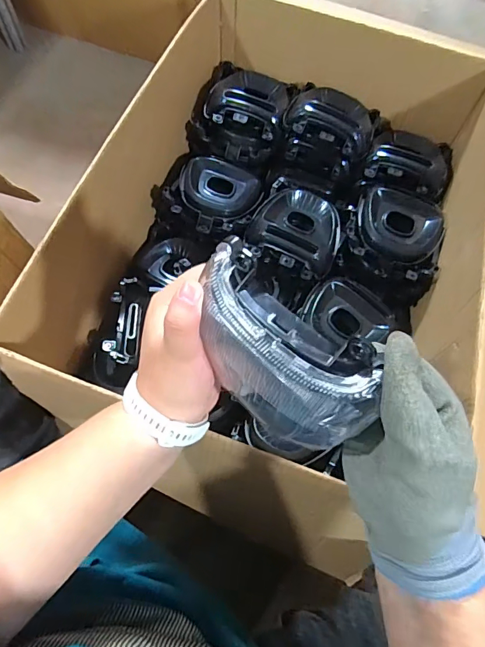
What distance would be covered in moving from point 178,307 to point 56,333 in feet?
1.064

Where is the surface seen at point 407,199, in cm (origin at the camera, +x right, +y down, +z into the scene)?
(23.8, -17.8, 60.9)

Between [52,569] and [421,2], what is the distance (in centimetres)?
165.8

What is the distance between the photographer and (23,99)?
1.150 metres

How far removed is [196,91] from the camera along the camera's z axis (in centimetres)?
67.6

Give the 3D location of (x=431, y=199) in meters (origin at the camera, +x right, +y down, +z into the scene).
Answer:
(0.275, -0.180, 0.616)

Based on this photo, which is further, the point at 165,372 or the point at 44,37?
the point at 44,37

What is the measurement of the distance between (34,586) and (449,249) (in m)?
0.586

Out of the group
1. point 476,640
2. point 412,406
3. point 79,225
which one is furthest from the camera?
point 79,225

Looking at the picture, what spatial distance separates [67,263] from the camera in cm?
48.3

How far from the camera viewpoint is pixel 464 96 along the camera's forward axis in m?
0.610

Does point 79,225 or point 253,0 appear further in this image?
point 253,0

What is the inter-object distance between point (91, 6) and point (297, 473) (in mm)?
1244

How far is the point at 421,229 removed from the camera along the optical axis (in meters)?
0.598

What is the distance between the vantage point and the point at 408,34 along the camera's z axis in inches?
23.33

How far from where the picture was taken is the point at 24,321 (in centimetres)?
43.2

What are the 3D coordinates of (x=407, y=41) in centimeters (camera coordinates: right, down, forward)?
(23.2, -39.7, 59.5)

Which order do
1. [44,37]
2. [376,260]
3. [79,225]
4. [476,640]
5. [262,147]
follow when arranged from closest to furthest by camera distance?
[476,640]
[79,225]
[376,260]
[262,147]
[44,37]

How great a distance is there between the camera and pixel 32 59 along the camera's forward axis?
1.142 metres

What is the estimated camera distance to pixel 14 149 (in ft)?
3.339

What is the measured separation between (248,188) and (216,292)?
1.466ft

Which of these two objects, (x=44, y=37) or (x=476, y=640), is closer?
(x=476, y=640)

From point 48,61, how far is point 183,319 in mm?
1238
